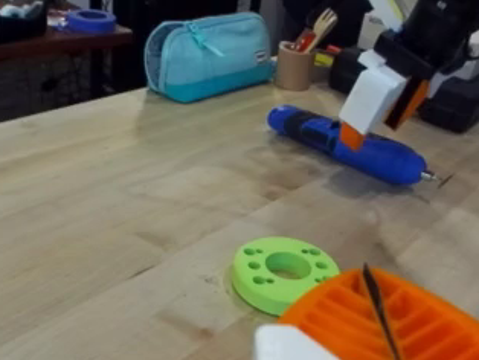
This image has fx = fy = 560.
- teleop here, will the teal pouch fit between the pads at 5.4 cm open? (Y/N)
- N
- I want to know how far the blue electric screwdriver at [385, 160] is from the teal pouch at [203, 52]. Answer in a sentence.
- The segment joining the blue electric screwdriver and the teal pouch has a length of 29.0 cm.
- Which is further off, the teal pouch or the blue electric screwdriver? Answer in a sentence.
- Seen from the camera, of the teal pouch and the blue electric screwdriver the further one is the teal pouch.
